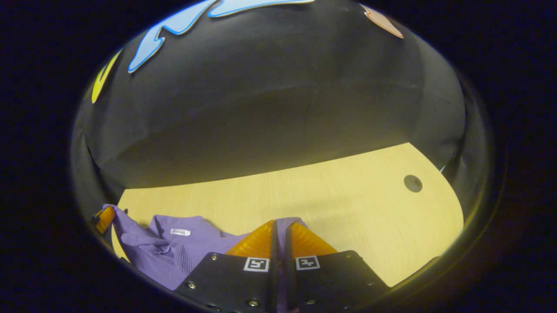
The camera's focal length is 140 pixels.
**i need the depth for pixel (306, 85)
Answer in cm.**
Looks like 16.9 cm.

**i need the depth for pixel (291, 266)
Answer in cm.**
Looks like 6.0 cm.

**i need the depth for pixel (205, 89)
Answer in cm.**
Looks like 15.6 cm.

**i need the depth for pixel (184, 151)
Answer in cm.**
Looks like 23.0 cm.

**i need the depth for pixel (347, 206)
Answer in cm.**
Looks like 19.2 cm.

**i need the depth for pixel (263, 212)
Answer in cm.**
Looks like 21.4 cm.

